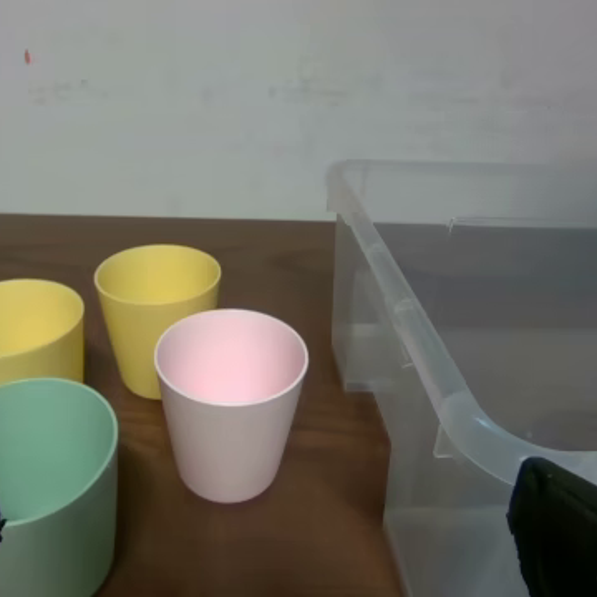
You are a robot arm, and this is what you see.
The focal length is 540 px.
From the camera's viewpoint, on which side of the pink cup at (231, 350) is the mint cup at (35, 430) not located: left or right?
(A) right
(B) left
(A) right
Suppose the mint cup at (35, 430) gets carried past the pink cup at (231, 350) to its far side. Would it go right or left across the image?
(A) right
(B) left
(A) right
